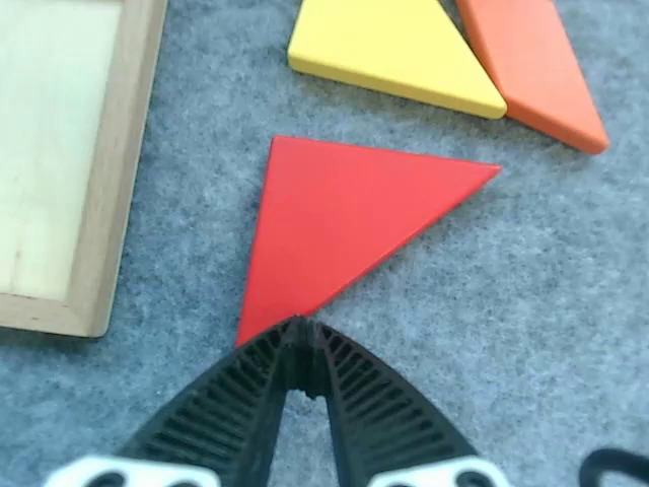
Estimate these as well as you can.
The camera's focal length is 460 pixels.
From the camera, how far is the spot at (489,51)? 13.9 centimeters from the camera.
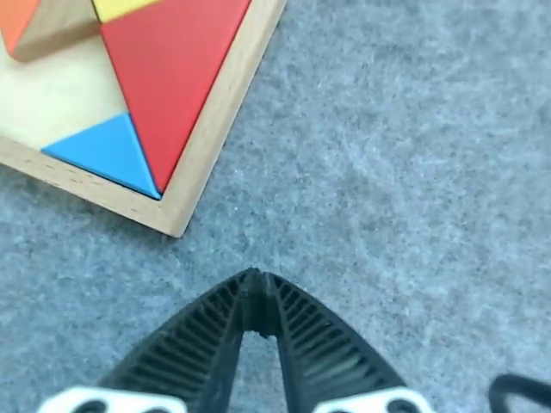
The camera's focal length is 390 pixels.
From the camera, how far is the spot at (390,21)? 14.7 centimeters from the camera.
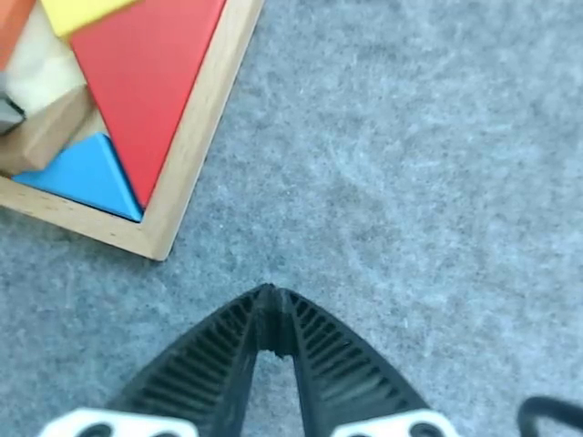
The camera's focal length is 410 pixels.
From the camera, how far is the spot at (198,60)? 14.0 centimeters from the camera.
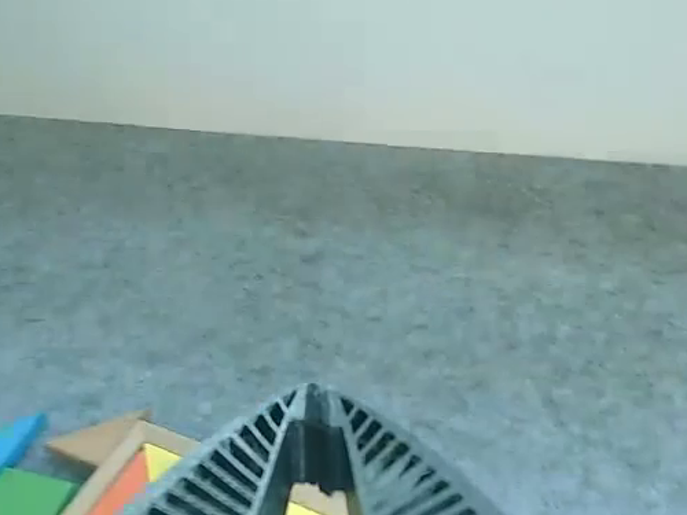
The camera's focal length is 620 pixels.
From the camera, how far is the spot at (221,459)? 9.9 centimeters from the camera.
